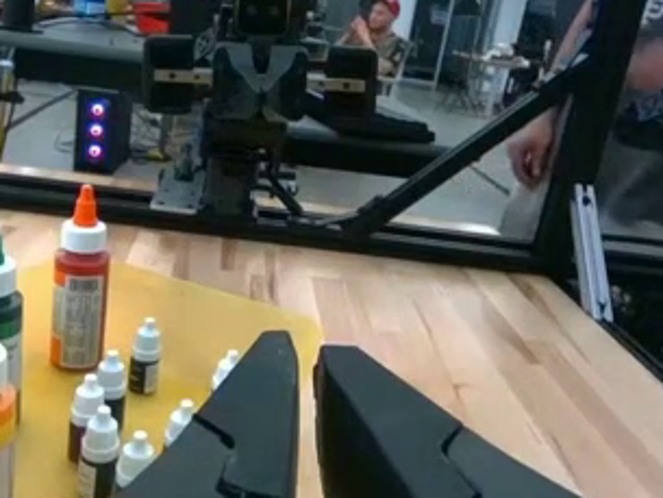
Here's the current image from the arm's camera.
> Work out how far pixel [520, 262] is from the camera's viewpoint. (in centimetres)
Roughly 80.4 cm
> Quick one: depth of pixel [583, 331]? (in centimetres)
Roughly 64.4 cm
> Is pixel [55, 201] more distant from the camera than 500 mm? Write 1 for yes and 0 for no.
1
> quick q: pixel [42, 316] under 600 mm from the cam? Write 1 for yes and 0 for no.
1
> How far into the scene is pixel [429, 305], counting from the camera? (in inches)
Roughly 25.0 in
